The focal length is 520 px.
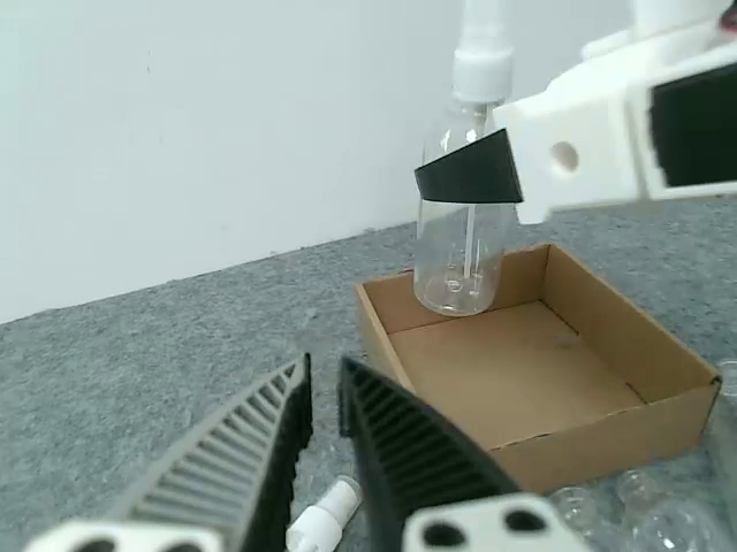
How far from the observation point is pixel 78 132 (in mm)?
414

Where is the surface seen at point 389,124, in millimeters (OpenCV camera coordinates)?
(23, -150, 508)

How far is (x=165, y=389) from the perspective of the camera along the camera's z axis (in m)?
0.374

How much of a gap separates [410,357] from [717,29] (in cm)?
27.7

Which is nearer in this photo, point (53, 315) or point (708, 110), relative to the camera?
point (708, 110)

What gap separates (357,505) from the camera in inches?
11.14

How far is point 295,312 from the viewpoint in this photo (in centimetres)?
44.0

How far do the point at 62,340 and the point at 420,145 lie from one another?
1.225ft

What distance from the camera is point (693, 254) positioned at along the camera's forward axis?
1.524ft

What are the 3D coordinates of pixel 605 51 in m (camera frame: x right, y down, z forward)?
(0.070, -0.066, 0.152)

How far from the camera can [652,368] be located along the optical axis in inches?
12.22

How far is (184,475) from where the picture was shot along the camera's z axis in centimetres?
8.6

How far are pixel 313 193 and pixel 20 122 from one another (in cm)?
24.5

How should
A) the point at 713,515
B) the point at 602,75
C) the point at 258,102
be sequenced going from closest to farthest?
1. the point at 602,75
2. the point at 713,515
3. the point at 258,102

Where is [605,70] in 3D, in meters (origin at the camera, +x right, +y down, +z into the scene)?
(0.064, -0.056, 0.141)

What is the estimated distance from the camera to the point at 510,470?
0.843ft

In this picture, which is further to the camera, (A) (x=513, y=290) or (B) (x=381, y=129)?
(B) (x=381, y=129)

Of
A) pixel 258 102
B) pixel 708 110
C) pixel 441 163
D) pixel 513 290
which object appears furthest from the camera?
pixel 258 102

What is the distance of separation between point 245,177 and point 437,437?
0.419 metres

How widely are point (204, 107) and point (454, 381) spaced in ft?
0.991

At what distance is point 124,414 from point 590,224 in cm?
45.1

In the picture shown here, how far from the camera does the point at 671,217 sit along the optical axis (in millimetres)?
524

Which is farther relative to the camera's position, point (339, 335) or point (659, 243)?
point (659, 243)
